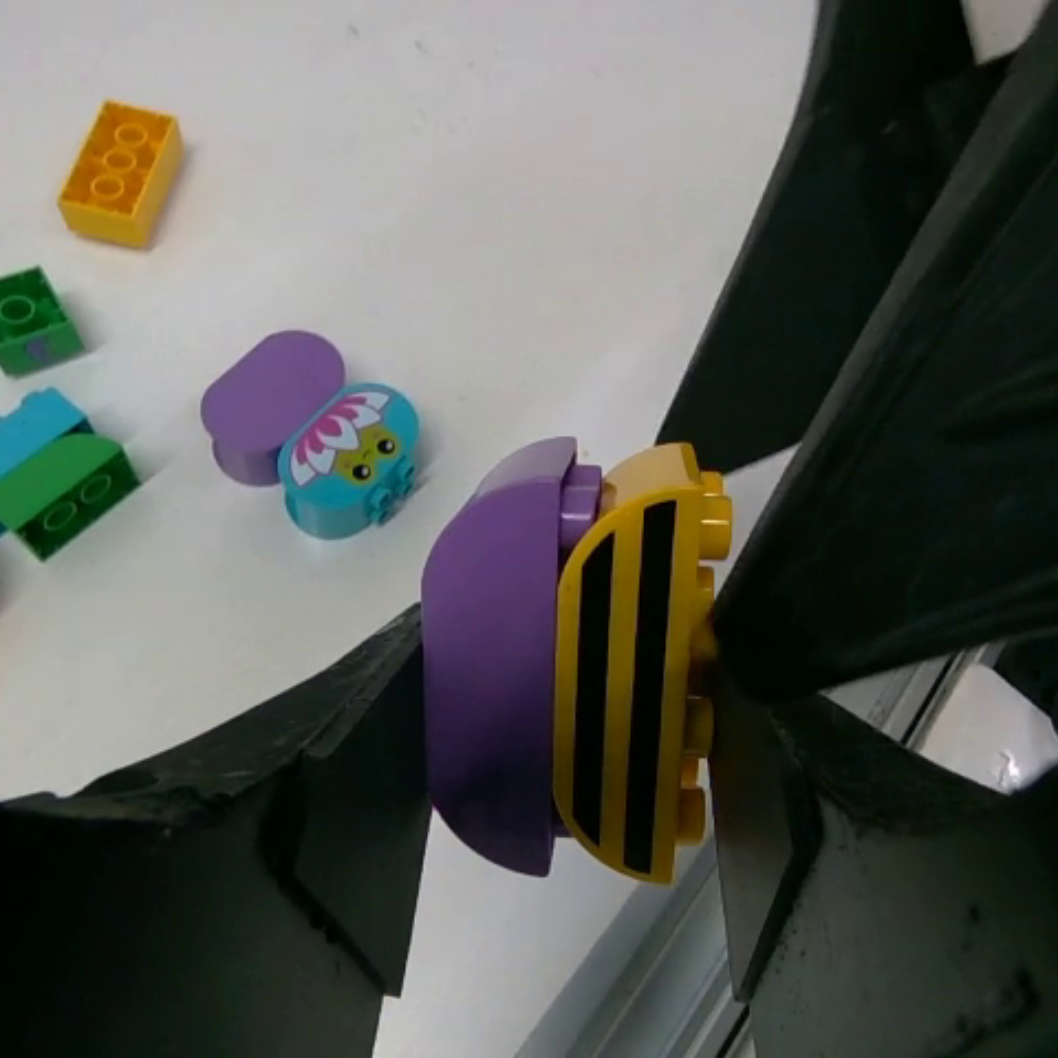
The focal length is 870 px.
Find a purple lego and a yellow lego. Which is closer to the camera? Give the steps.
Purple lego: at (492, 563), depth: about 11.9 cm
Yellow lego: at (126, 166), depth: about 38.8 cm
Depths: 11.9 < 38.8
Closer: purple lego
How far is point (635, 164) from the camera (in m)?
0.49
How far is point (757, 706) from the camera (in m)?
0.10
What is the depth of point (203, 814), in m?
0.06
